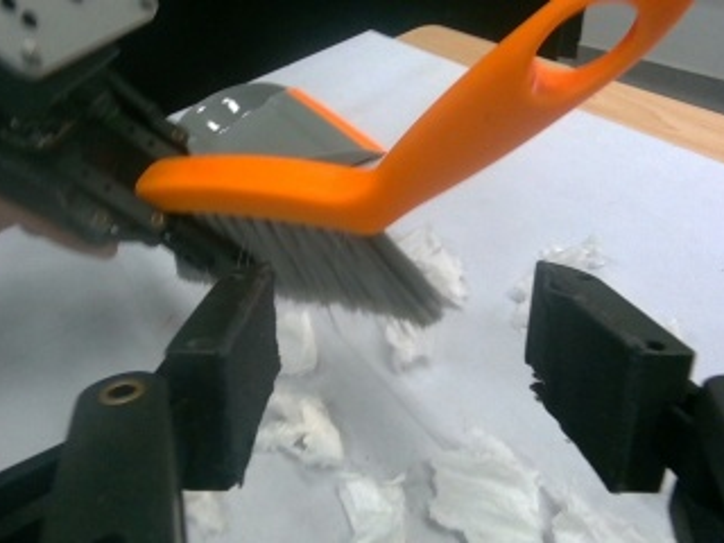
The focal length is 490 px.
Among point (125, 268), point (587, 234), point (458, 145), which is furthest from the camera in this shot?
point (125, 268)

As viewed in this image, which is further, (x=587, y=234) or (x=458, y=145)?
(x=587, y=234)

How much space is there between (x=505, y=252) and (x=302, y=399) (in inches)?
6.41

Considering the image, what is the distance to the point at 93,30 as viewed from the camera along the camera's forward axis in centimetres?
16.5

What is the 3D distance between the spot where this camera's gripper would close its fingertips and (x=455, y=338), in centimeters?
17.9

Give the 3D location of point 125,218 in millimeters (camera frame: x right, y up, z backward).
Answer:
(-98, 22, -203)

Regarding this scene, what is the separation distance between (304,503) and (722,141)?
1.407ft

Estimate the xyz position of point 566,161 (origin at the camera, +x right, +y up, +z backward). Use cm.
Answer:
(15.9, 8.5, -38.2)

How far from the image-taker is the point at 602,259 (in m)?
0.308

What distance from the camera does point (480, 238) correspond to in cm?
33.6

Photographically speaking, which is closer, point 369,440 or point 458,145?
point 458,145

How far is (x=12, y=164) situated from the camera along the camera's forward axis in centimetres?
18.4

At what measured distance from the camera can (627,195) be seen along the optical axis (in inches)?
13.58

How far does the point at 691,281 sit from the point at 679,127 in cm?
21.1

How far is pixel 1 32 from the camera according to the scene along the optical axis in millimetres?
148

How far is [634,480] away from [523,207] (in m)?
0.299

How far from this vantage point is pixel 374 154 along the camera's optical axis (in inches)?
16.42

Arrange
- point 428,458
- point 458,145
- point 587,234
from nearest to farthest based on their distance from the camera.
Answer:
point 458,145 < point 428,458 < point 587,234

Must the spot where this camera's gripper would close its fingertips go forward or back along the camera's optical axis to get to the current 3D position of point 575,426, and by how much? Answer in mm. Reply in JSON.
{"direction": "back", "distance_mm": 27}

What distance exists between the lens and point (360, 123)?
468 millimetres

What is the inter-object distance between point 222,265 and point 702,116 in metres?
0.447

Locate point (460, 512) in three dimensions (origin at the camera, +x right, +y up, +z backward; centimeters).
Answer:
(4.3, -10.4, -21.2)

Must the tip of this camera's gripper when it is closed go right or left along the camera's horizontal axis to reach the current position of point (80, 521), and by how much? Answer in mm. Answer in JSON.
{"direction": "left", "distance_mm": 35}

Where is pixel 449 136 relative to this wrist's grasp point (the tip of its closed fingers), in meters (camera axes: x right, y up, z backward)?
(0.017, 0.046, -0.031)

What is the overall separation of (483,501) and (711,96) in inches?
70.53

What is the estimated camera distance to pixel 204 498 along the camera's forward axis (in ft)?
0.766
